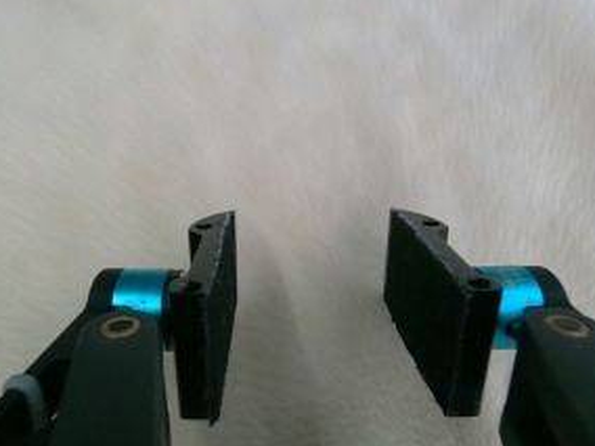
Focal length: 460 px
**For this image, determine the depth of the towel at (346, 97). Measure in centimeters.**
Around 16.6 centimeters.

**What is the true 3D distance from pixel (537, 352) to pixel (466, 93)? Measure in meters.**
Around 0.120 meters.

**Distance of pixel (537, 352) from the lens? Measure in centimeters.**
Around 6.4 centimeters.

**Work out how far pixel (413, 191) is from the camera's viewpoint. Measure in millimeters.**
Around 152 millimeters.

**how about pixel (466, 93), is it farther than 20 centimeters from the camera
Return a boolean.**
False

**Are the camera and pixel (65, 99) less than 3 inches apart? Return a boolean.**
False

